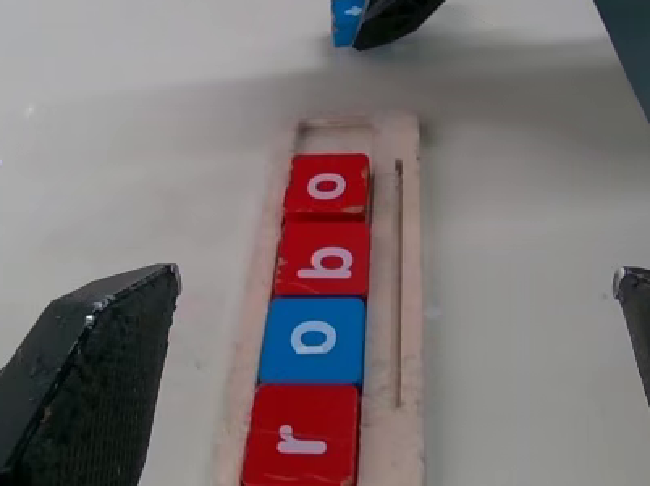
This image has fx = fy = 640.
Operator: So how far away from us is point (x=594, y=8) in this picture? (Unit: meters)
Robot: 0.312
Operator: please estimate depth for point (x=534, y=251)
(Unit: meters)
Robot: 0.218
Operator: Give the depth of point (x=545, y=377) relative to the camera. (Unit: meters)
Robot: 0.187
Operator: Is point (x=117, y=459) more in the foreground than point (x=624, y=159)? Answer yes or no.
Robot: Yes.
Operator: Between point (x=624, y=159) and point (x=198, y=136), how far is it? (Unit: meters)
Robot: 0.172
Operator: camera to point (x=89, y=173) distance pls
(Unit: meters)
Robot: 0.257
